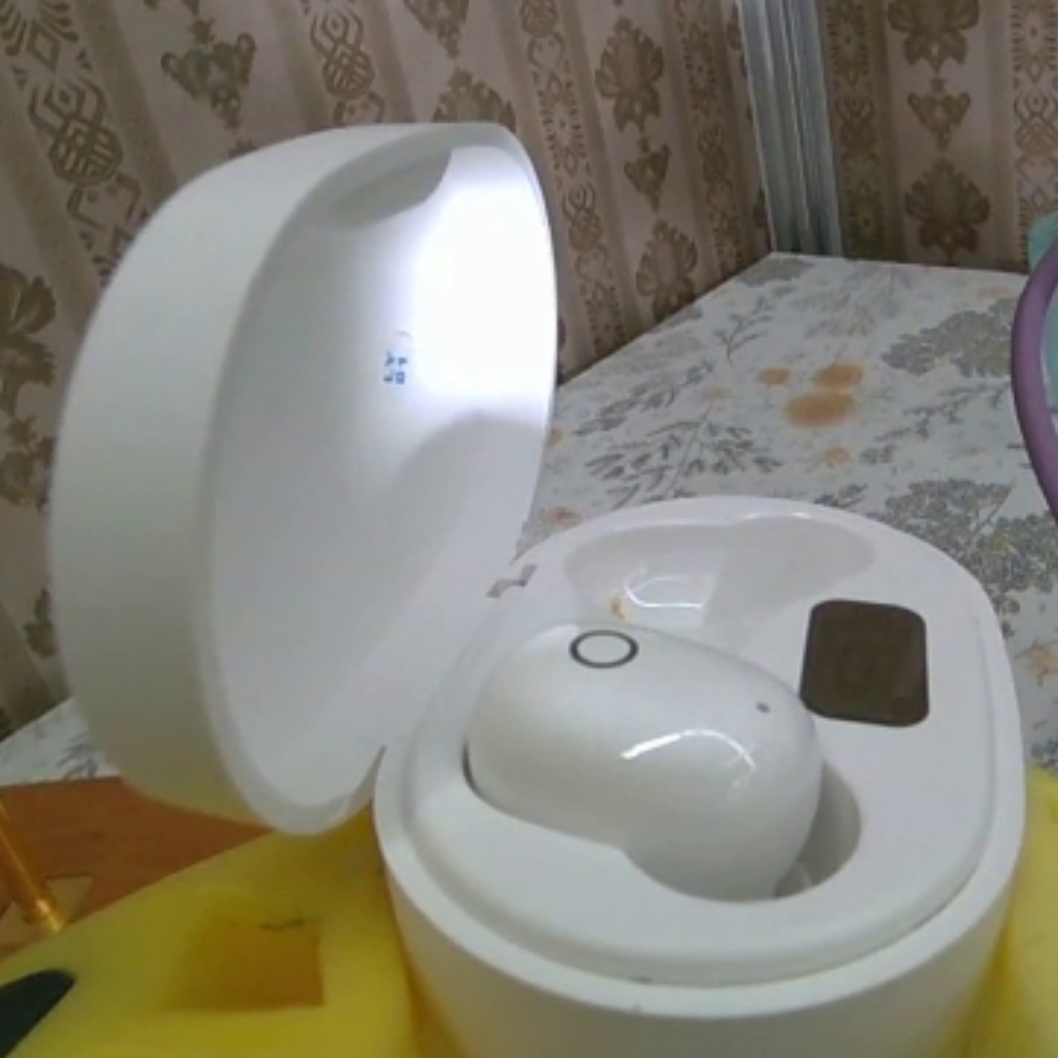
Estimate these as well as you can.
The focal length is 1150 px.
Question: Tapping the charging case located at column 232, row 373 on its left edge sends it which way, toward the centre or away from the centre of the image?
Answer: toward the centre

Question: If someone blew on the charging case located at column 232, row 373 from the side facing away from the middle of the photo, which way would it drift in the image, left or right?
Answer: right

